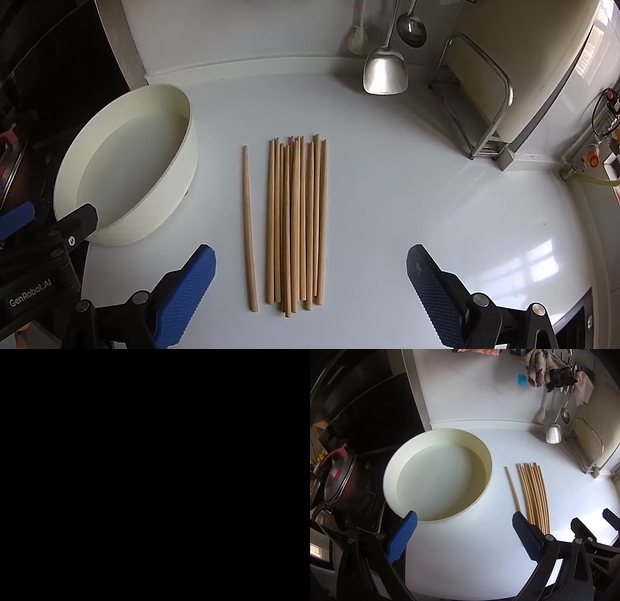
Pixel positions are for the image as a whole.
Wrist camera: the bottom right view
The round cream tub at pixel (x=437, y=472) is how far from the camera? 32.5 centimetres.
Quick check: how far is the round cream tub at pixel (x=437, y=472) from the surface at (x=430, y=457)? 6.9 centimetres.
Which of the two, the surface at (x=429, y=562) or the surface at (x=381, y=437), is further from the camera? The surface at (x=381, y=437).
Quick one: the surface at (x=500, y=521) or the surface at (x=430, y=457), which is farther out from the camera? The surface at (x=430, y=457).
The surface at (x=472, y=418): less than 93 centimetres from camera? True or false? True.
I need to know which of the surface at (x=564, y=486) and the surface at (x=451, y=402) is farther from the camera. The surface at (x=451, y=402).
